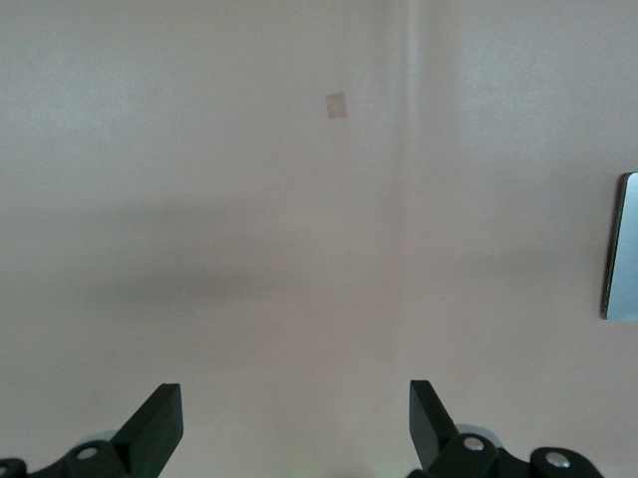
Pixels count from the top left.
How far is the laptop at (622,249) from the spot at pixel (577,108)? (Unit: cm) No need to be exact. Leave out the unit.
21
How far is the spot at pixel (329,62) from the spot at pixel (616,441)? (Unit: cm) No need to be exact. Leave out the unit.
72
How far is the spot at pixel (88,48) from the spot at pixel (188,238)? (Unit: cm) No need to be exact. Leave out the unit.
26
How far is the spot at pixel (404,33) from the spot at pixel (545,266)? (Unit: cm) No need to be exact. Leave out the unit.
37
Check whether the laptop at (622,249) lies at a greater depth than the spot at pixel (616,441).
no
